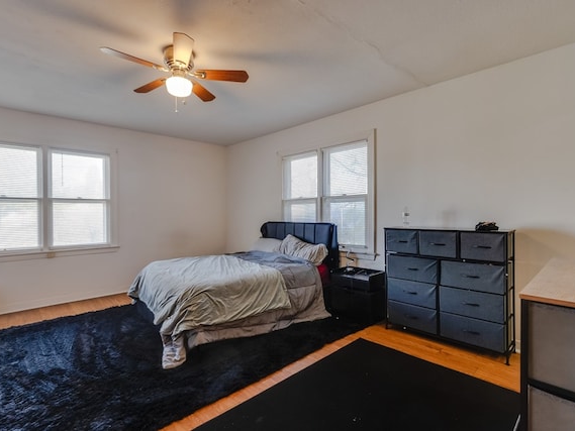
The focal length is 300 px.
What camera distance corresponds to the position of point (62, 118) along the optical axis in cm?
422

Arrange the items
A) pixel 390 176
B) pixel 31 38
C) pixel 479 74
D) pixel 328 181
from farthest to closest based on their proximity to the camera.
pixel 328 181 → pixel 390 176 → pixel 479 74 → pixel 31 38

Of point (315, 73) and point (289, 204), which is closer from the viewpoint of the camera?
point (315, 73)

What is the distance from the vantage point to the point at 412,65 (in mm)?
2847

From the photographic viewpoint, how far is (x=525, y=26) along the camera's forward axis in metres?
2.28

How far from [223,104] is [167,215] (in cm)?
247

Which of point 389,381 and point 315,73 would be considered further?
point 315,73

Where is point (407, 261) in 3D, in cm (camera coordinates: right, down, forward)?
(122, 47, 309)

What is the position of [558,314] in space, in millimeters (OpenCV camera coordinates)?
(919, 336, 1042)

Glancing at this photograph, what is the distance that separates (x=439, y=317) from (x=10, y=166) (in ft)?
17.8

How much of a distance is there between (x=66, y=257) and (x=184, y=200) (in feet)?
6.59

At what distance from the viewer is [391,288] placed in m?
3.22

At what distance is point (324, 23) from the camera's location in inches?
87.2

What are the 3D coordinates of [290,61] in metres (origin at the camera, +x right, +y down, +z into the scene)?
(0.03, -1.40, 2.73)

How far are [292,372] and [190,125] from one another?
3.85 metres

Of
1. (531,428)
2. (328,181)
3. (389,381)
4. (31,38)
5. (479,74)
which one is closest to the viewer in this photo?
(531,428)

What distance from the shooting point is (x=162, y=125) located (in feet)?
15.3

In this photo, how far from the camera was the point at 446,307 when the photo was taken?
2.85 meters

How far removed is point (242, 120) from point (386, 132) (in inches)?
81.0

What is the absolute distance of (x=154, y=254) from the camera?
5.16 m

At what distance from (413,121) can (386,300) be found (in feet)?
6.69

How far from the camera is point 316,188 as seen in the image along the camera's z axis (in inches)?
179

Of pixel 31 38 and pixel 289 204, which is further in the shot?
pixel 289 204
